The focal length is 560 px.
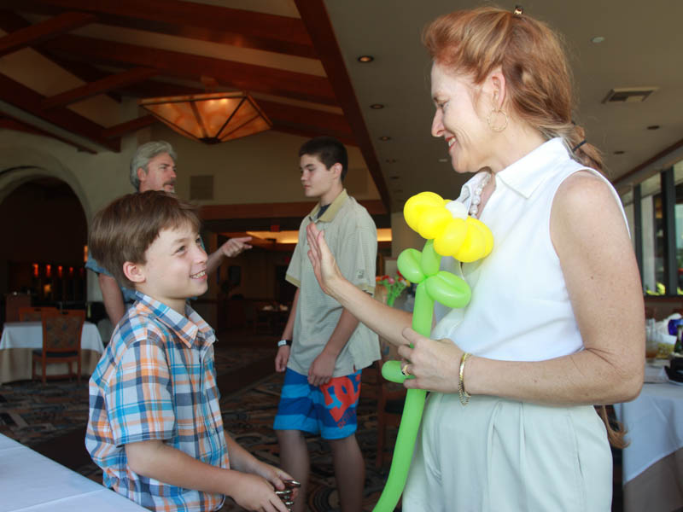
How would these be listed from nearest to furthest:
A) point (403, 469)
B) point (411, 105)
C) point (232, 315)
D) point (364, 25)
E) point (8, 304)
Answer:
point (403, 469)
point (364, 25)
point (411, 105)
point (8, 304)
point (232, 315)

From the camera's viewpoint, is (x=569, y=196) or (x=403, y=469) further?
(x=403, y=469)

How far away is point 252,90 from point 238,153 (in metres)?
4.61

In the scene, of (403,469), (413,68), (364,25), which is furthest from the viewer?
(413,68)

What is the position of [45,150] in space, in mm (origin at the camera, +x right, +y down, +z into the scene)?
(-5818, -2073, 10868)

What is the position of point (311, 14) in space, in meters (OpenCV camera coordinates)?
(-0.21, -1.71, 3.93)

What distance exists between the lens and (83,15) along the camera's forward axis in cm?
669

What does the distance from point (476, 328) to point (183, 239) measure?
67 cm

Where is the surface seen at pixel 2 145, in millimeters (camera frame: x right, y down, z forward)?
(-6755, -2200, 10992)

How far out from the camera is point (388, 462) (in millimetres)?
3339

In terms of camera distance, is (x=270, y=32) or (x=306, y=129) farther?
(x=306, y=129)

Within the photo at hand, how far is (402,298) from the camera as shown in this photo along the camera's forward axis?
698 cm

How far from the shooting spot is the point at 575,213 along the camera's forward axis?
2.69 feet

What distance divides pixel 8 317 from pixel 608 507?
9.84 metres

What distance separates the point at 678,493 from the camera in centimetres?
192

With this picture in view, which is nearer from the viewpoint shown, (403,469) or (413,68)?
(403,469)

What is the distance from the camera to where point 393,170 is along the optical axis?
8813 mm

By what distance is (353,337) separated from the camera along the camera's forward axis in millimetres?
2153

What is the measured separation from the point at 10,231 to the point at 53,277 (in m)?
1.87

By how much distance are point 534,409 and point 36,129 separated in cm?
1135

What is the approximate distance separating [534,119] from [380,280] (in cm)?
468

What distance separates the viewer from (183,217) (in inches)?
49.4

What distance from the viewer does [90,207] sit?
10.7 metres
